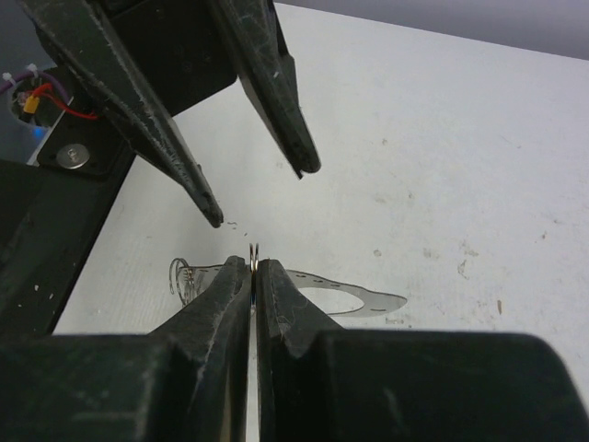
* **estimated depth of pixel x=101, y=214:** 33.8 cm
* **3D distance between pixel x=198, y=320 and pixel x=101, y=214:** 29.5 cm
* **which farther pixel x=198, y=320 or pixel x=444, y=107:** pixel x=444, y=107
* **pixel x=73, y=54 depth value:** 12.3 cm
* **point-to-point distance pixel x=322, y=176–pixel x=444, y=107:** 19.1 cm
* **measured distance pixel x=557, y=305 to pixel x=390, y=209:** 16.1 cm
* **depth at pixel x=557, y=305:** 36.0 cm
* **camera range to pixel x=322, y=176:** 39.8 cm
